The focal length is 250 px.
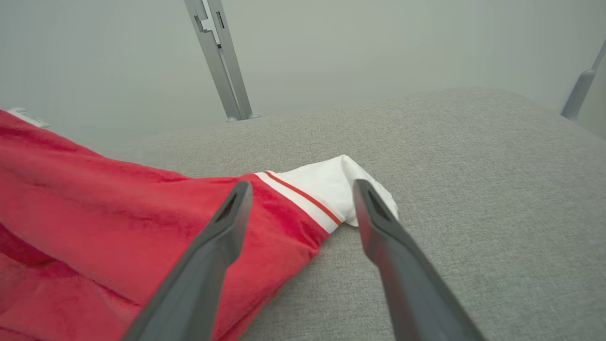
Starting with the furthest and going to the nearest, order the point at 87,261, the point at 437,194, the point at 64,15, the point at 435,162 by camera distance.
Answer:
the point at 64,15 → the point at 435,162 → the point at 437,194 → the point at 87,261

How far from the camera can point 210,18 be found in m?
0.579

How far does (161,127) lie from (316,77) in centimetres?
48.0

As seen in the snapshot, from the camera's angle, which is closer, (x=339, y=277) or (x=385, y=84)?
(x=339, y=277)

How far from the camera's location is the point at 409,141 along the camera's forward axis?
0.308 meters

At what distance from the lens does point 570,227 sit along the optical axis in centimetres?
19.8

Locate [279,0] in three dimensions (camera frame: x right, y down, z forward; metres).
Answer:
(-0.052, -0.384, 0.564)

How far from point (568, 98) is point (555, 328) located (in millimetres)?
913

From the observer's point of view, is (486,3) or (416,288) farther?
(486,3)

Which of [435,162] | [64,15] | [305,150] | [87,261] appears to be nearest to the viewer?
[87,261]

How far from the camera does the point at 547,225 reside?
202mm

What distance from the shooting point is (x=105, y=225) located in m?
0.170

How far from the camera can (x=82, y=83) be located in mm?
651

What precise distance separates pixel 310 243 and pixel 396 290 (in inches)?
5.34

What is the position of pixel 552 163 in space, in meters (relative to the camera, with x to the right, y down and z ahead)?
(0.250, -0.007, 0.255)

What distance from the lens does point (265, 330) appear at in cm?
17.0

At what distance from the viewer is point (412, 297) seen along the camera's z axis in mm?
64

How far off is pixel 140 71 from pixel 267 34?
35.3cm

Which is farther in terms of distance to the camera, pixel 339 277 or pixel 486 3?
pixel 486 3

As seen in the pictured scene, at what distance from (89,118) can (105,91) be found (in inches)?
4.59

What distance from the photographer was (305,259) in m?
0.190

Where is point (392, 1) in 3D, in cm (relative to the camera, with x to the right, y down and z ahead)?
(20.3, -38.4, 57.5)

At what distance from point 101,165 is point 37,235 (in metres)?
0.064
